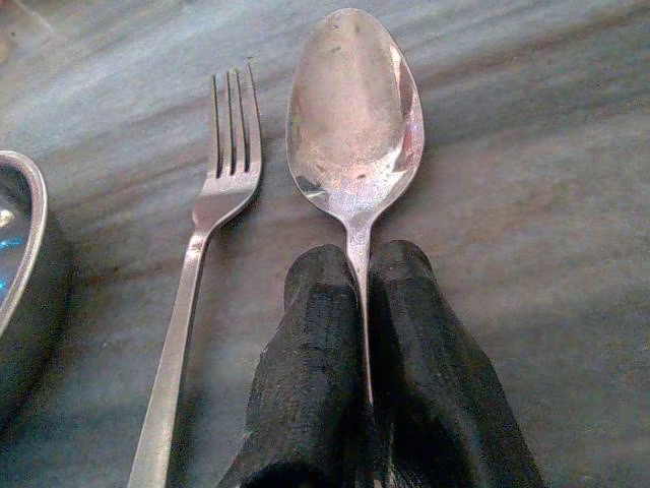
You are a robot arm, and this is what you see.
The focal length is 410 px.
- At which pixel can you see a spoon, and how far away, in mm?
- (352, 113), 124 millimetres
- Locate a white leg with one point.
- This image doesn't seem to have a white leg in it.
